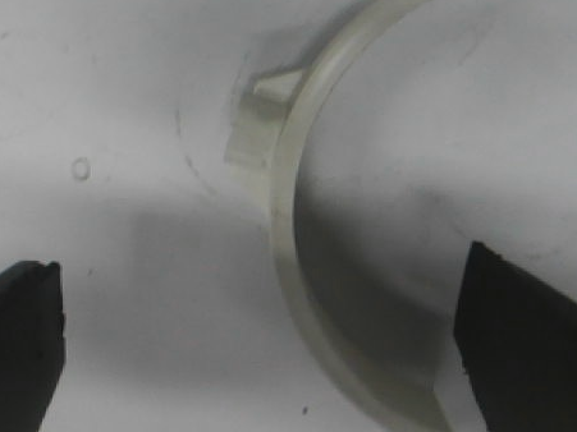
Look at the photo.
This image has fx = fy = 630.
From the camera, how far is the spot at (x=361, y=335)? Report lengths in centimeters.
approx. 17.4 cm
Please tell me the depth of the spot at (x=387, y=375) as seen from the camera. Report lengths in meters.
approx. 0.175 m
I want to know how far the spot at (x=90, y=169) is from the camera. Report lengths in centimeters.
approx. 16.1 cm
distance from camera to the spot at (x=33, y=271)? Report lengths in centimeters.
approx. 10.4 cm
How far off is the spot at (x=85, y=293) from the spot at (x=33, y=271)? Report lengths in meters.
approx. 0.066 m
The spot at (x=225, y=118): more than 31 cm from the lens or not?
no
